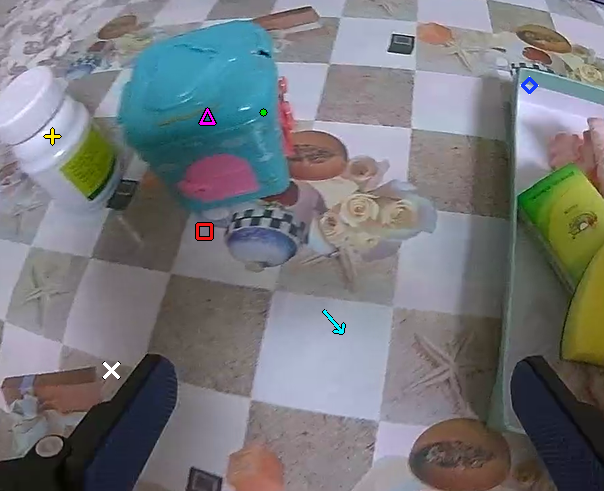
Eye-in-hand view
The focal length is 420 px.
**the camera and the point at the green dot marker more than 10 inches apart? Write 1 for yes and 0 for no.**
0

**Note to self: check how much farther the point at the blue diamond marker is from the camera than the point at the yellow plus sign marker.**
1.3 inches

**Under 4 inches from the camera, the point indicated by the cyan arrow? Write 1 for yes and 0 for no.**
0

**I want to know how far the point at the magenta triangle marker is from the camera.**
7.0 inches

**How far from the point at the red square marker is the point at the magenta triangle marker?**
3.5 inches

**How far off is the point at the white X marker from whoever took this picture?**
8.7 inches

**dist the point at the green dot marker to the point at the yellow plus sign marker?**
5.2 inches

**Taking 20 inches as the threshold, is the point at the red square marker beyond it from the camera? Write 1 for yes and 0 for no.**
0

